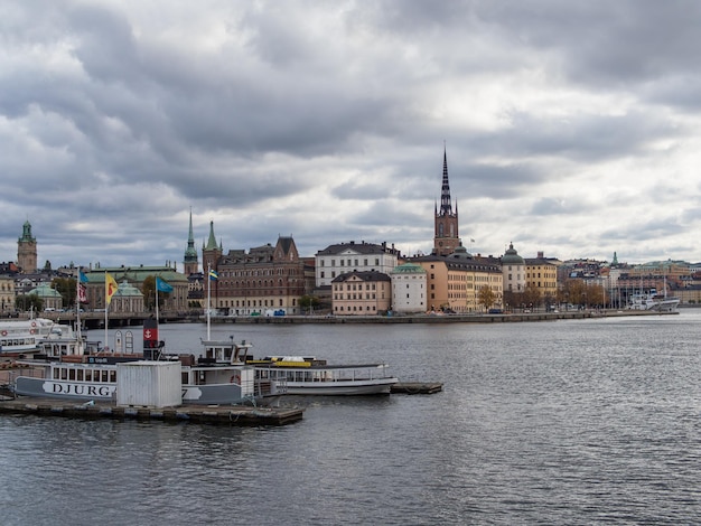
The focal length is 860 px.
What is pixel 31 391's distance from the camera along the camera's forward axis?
161 ft

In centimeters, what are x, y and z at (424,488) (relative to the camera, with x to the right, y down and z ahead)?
(260, 788, 3019)

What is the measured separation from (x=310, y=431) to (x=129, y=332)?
1773 centimetres

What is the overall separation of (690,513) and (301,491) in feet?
41.6

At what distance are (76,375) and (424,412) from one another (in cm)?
1938

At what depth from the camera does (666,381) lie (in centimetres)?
6056

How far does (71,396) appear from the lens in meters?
47.7

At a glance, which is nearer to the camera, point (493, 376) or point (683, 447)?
point (683, 447)

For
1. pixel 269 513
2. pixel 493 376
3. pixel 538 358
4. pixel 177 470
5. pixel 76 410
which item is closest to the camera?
pixel 269 513

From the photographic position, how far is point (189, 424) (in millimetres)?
41406

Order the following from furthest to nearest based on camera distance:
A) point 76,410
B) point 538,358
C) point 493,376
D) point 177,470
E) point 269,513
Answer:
point 538,358
point 493,376
point 76,410
point 177,470
point 269,513

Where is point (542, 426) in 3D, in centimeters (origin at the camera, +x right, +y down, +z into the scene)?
(924, 790, 4159)

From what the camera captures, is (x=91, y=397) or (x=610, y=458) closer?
(x=610, y=458)

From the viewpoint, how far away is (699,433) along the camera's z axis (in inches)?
1564

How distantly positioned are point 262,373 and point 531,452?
22.2 m

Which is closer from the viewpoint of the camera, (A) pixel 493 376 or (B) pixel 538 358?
(A) pixel 493 376

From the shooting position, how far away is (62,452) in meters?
36.3

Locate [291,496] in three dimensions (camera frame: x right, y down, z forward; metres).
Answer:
(-2.00, 7.93, 29.36)

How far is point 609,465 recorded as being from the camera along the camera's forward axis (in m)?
33.4

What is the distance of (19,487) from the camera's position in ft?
101

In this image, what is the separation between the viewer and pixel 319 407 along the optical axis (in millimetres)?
47938

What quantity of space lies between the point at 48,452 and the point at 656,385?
3971cm

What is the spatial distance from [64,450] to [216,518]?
12.6 meters
